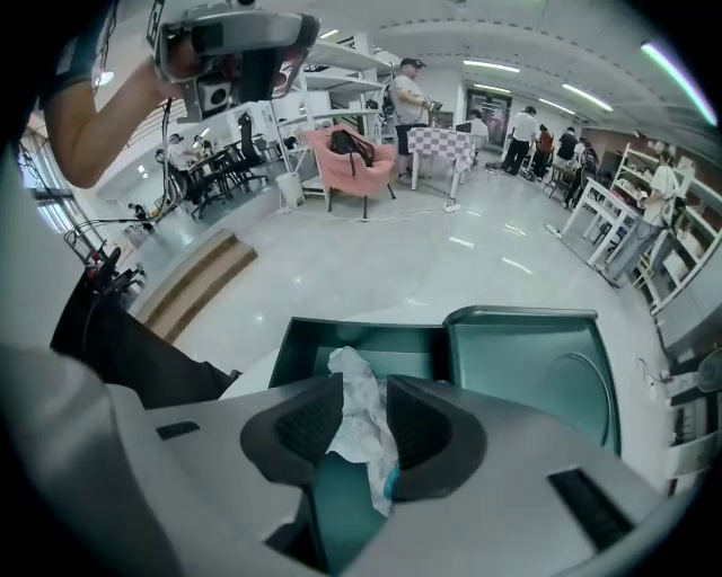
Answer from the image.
What's the spatial distance between point 298,179 and point 245,184 in feet? Tell me briefly. Answer: Close to 3.6 feet.
I'm trying to figure out how much farther back point 245,184 is than point 463,300. Any idea in feet? Tell me briefly. Answer: About 3.6 feet.
Is point 420,265 nearer the camera than point 298,179, or is it the reverse? Answer in a sentence. Answer: The nearer one is point 420,265.
